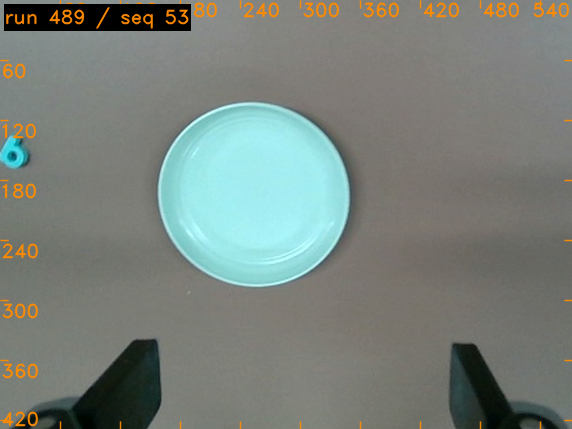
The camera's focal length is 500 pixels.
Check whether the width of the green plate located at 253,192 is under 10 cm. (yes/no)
No.
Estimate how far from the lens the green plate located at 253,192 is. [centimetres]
53.6 cm.
